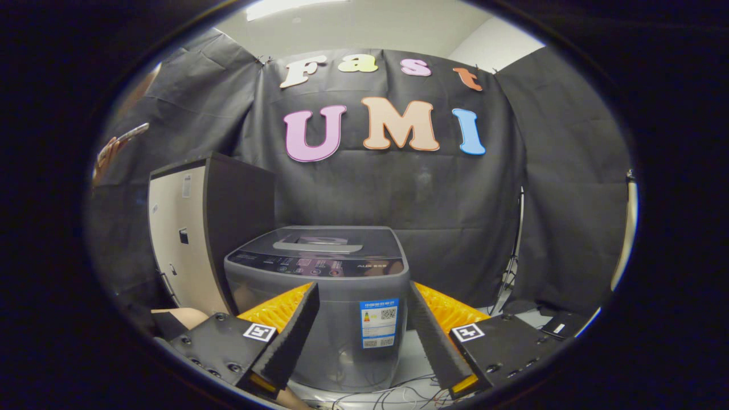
depth reading for the point at 324,230 - 0.56 metres.
the point at 234,198 depth value - 0.35 metres.
direct distance the point at 524,204–the point at 481,190 - 0.36 metres.
the point at 481,190 camera range - 0.75 metres.
the point at 355,308 camera range - 0.26 metres.
